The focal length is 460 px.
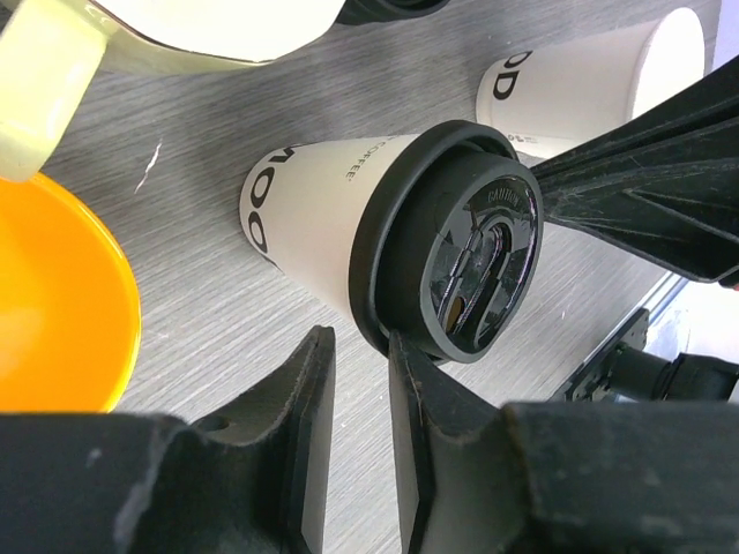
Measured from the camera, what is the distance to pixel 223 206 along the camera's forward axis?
217 millimetres

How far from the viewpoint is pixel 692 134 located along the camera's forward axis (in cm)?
14.9

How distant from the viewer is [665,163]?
147mm

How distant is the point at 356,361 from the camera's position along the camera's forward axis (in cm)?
30.2

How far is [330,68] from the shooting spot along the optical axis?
235 millimetres

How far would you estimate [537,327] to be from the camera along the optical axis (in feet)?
1.474

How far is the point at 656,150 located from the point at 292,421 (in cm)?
15.0

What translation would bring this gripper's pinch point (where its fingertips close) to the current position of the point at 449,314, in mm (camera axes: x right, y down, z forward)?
(30, -7, 1)

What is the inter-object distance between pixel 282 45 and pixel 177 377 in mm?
177

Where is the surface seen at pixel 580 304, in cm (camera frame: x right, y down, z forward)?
(23.1, 2.7, 49.8)

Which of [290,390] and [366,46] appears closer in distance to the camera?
[290,390]

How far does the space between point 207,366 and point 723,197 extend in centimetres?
23.2

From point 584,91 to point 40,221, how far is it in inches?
10.15

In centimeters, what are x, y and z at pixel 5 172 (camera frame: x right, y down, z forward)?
(-7.7, -2.2, 9.4)

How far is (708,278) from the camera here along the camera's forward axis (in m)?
0.171

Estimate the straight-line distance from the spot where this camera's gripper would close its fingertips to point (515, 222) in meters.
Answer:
0.064

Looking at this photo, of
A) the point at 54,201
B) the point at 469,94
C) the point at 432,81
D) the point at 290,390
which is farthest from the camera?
the point at 469,94

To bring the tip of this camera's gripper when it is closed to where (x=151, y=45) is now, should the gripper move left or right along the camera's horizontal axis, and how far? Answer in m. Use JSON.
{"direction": "left", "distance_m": 0.040}

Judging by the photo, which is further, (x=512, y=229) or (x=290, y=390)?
(x=512, y=229)

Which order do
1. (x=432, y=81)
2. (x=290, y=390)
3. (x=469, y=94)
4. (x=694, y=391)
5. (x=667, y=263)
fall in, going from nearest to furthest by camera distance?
1. (x=290, y=390)
2. (x=667, y=263)
3. (x=432, y=81)
4. (x=469, y=94)
5. (x=694, y=391)

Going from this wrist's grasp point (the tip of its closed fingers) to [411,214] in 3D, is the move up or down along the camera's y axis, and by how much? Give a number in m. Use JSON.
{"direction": "up", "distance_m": 0.038}

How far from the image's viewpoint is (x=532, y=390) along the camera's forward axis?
18.81 inches

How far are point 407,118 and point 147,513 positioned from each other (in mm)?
272

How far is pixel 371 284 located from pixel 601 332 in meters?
0.515

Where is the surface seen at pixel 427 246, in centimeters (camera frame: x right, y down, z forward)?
(1.6, -0.9, 12.9)

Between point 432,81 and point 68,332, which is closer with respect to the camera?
point 68,332

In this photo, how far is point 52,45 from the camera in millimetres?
87
